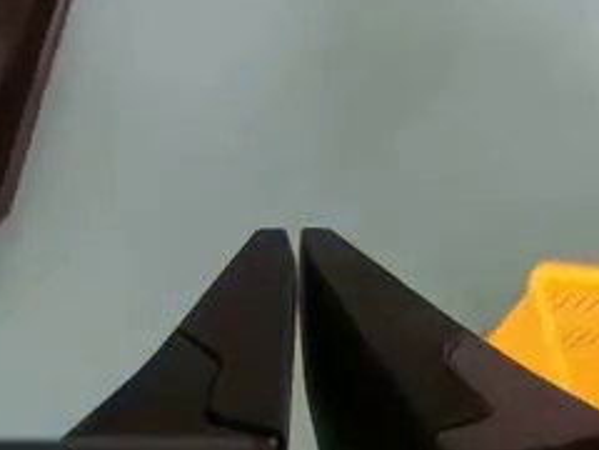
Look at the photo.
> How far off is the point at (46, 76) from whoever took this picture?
It's about 24.7 cm away.
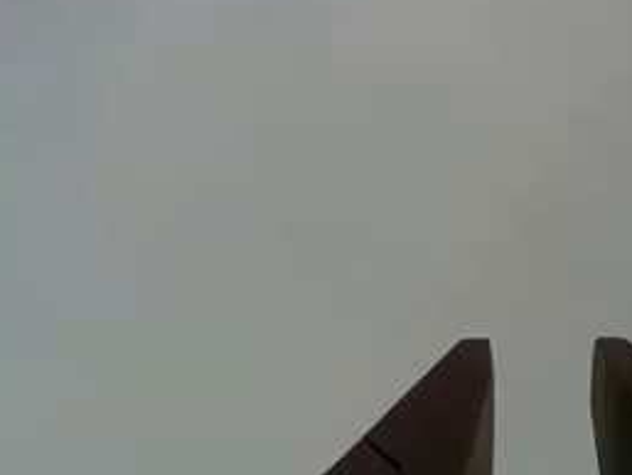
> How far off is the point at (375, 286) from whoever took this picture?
It's about 30.0 cm away.
